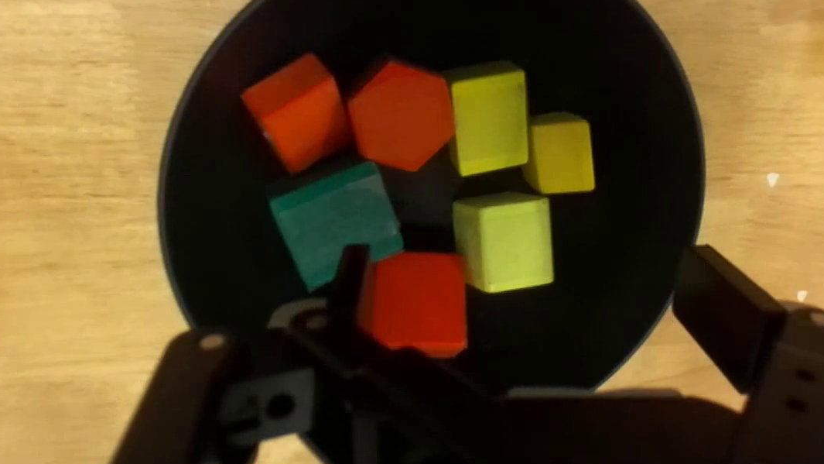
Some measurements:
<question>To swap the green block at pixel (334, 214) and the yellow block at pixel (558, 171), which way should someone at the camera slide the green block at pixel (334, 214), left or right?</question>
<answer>right</answer>
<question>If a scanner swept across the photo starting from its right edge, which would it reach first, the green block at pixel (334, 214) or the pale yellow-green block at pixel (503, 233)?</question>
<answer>the pale yellow-green block</answer>
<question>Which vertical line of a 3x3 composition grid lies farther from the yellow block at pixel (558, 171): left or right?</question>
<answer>left</answer>
